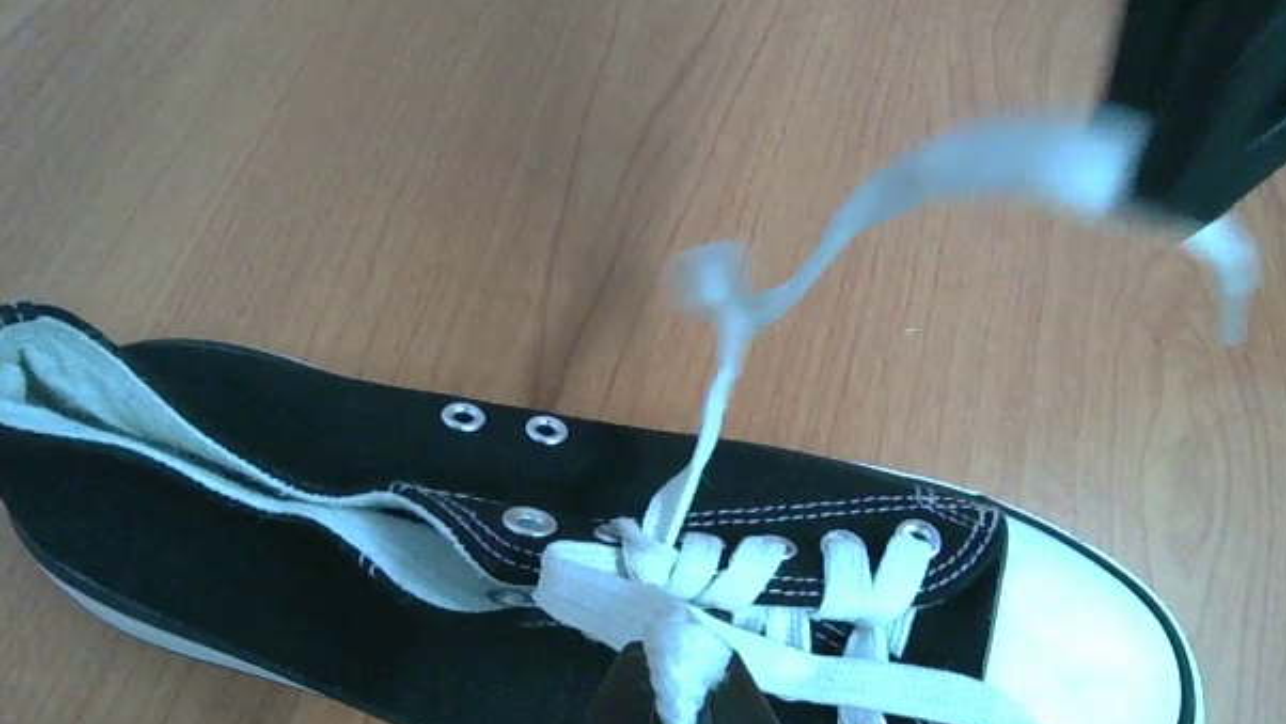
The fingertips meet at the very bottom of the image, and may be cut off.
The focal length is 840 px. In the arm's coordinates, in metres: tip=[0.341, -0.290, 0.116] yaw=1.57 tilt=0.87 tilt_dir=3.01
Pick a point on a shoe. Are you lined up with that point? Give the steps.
Shoe: at (424, 560)
Going straight down, the gripper lands at: (681, 696)
Offset right in the picture ~ -0.037 m
Offset up in the picture ~ 0.025 m
Picture right, in the arm's axes = (cos(yaw), sin(yaw)) = (cos(1.57), sin(1.57)) = (0.001, 1.000)
Picture up, in the arm's axes = (-sin(yaw), cos(yaw)) = (-1.000, 0.001)
Move = offset right * picture right + offset up * picture up = -0.037 * (0.001, 1.000) + 0.025 * (-1.000, 0.001) = (-0.025, -0.037) m
New position = tip + move = (0.341, -0.290) + (-0.025, -0.037) = (0.316, -0.327) m
Length of the move = sqrt((-0.025)**2 + (-0.037)**2) = 0.045 m
Lined up (within 0.02 m)? 0.045 >= 0.02, so no
